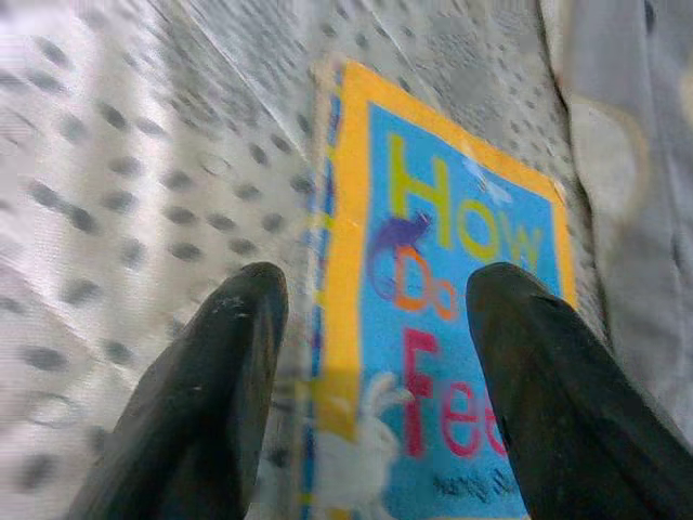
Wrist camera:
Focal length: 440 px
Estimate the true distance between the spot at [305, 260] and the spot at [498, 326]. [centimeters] 7.6 centimeters
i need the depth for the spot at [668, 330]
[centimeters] 25.3 centimeters
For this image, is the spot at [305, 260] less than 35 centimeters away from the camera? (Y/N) Y
